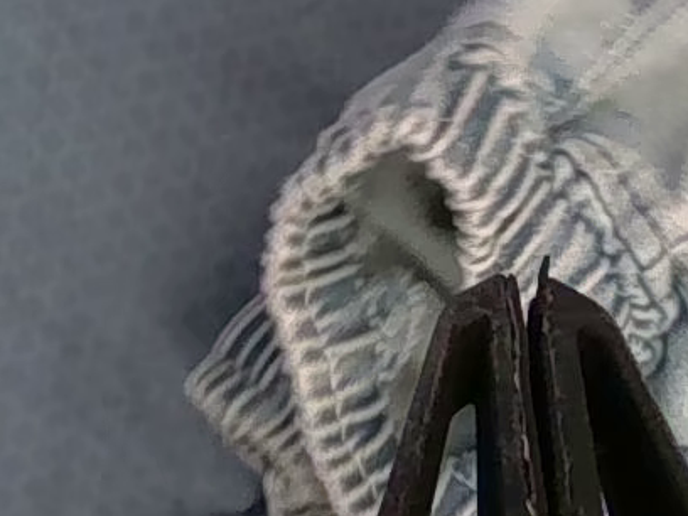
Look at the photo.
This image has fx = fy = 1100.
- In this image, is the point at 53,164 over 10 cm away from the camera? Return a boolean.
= true
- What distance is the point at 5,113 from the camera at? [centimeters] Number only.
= 27.7
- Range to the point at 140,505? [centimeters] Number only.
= 29.0
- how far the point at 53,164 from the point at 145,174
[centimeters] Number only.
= 2.3
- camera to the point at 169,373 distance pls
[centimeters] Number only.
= 29.2
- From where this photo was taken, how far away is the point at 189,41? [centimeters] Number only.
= 29.4
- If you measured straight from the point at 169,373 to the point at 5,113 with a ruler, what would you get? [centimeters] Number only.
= 7.6
